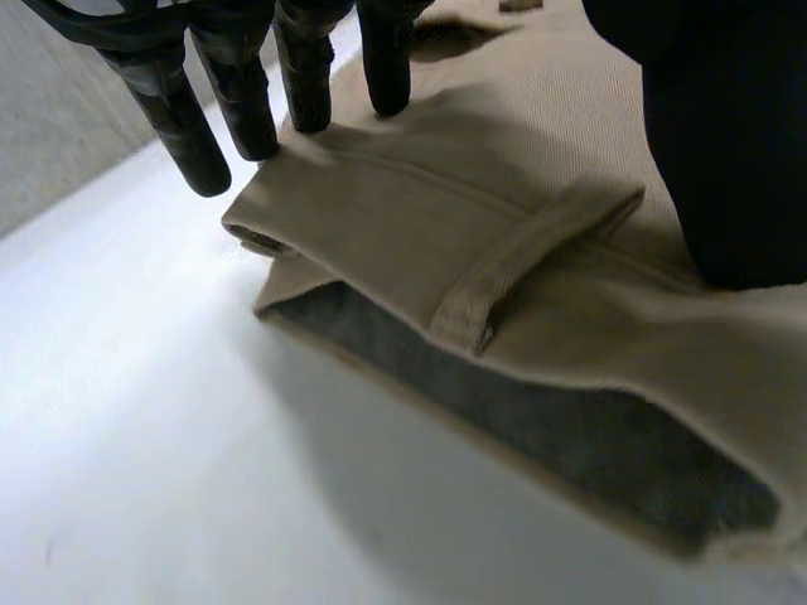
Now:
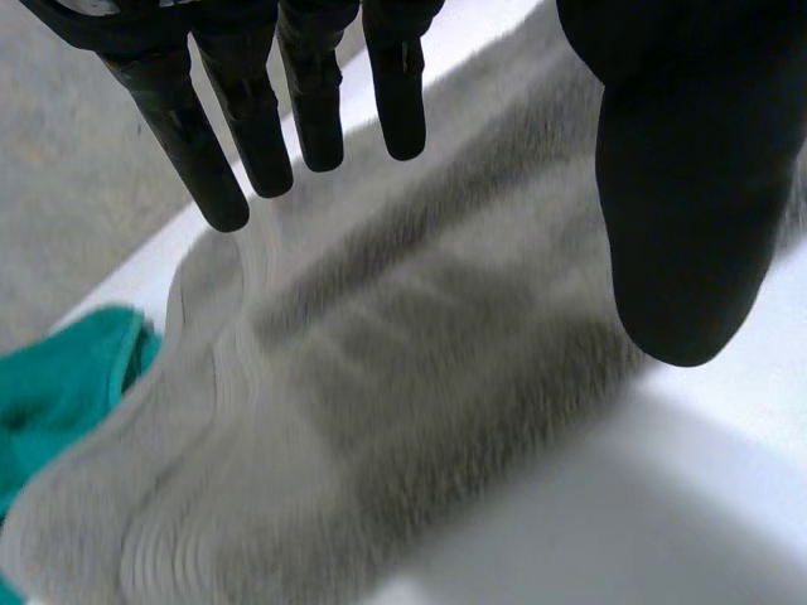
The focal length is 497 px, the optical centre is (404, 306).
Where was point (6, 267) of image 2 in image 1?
out of view
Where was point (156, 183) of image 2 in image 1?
out of view
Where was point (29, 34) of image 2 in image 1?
out of view
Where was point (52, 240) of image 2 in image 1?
out of view
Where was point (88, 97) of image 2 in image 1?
out of view
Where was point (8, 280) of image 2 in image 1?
out of view
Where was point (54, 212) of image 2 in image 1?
out of view
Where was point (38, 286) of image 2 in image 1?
out of view
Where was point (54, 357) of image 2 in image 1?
out of view
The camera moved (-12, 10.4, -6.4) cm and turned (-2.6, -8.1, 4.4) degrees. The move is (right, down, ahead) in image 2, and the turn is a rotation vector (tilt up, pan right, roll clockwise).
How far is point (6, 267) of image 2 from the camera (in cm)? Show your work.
Match in image 1: out of view, so can't triangulate
Estimated depth ≈ 56.4 cm
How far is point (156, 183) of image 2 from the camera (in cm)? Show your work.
Match in image 1: out of view, so can't triangulate
Estimated depth ≈ 61.5 cm
